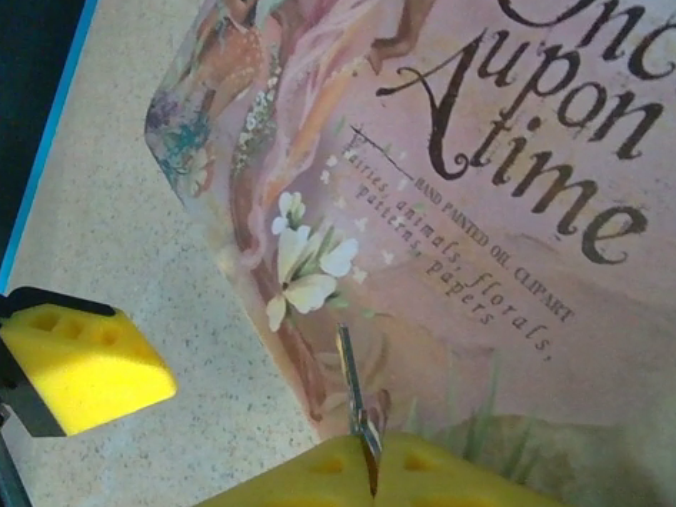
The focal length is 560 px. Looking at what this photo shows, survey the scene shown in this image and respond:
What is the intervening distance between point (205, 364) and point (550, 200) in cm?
25.5

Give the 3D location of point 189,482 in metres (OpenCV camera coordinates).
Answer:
(-0.080, 0.123, 0.303)

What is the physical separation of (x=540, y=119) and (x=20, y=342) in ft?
0.631

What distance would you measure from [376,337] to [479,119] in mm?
50

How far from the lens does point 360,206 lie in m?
0.131

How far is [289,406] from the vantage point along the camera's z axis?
10.20 inches

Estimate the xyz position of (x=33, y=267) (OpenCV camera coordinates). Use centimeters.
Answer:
(-30.2, 1.4, 56.8)

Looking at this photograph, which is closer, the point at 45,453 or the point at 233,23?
the point at 233,23

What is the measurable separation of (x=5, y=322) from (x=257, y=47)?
0.441 feet

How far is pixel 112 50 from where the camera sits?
1.760ft

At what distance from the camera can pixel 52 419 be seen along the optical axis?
22.8 cm

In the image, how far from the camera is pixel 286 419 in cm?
25.9

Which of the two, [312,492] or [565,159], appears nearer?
[312,492]

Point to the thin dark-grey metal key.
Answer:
[355,389]

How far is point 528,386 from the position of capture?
0.092 metres

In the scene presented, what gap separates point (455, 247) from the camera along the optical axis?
0.358 feet

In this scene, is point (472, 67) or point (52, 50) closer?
point (472, 67)

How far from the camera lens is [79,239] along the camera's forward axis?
494 mm
